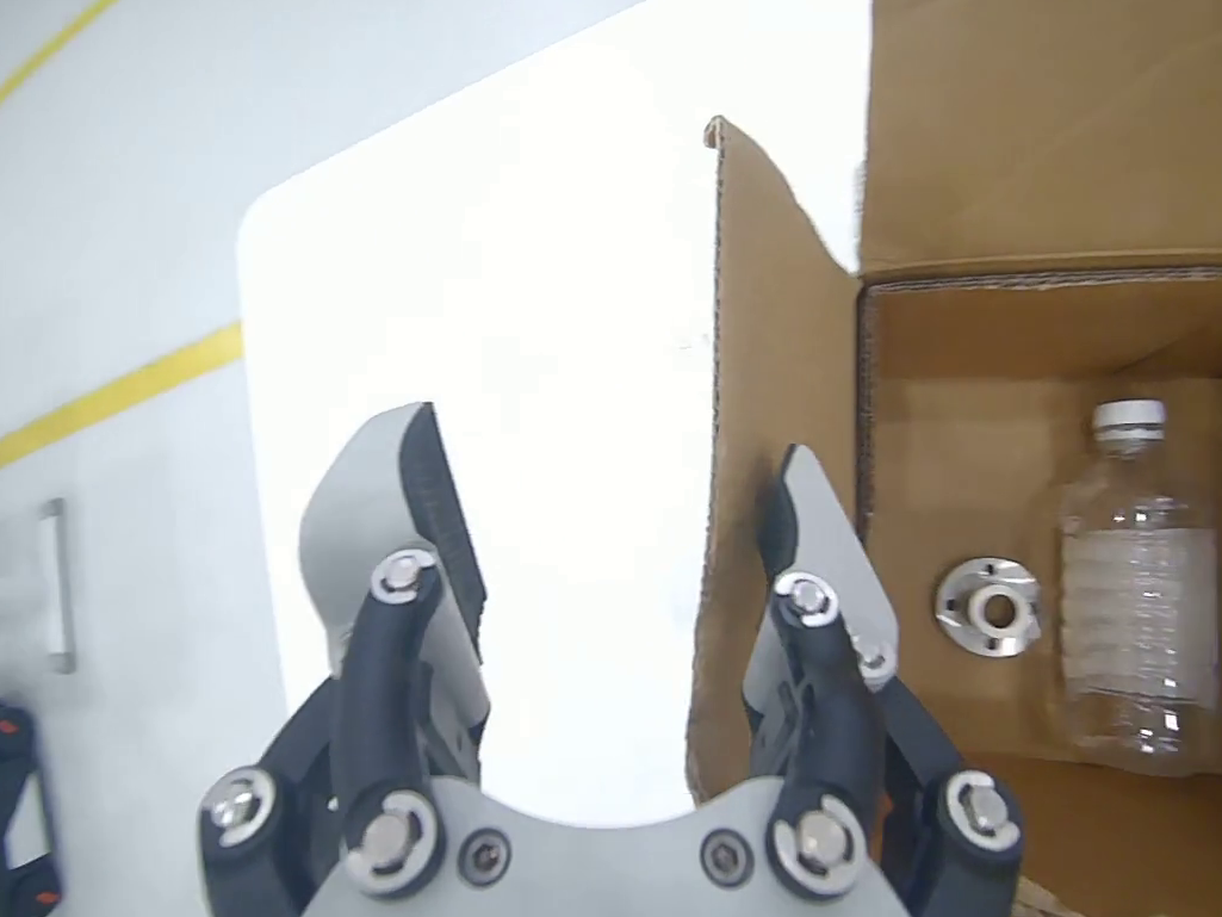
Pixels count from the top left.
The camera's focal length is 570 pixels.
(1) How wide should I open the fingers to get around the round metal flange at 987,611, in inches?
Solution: about 2.1 inches
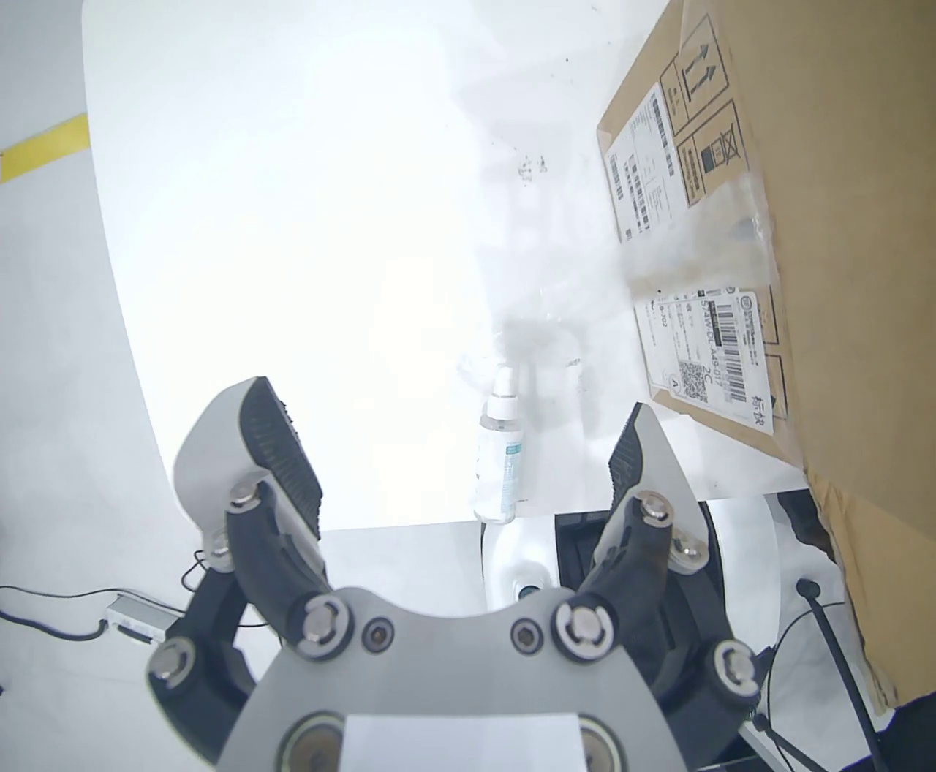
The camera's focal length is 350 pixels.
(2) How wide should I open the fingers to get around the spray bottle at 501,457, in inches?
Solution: about 1.5 inches
